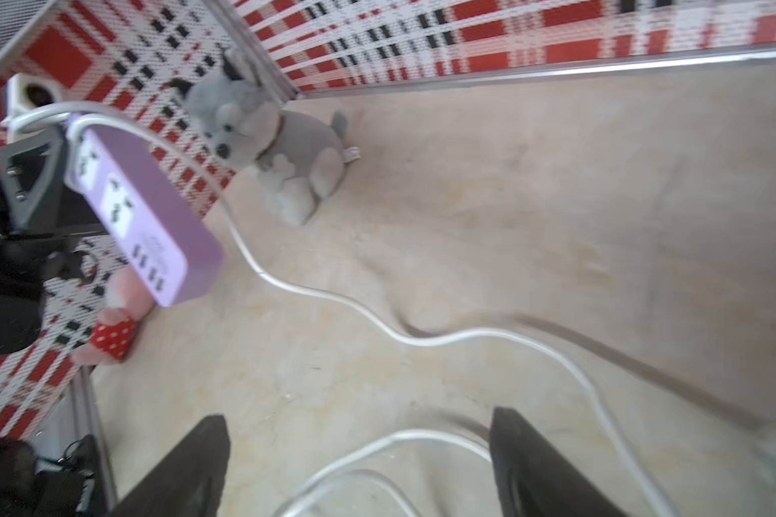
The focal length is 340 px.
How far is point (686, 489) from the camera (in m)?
0.200
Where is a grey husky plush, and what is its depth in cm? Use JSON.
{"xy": [266, 136], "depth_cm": 44.7}
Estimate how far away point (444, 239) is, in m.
0.383
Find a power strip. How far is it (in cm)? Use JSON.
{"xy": [172, 249], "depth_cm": 22.5}
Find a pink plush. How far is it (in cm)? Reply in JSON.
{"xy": [128, 297], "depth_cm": 63.0}
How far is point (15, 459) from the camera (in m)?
0.421
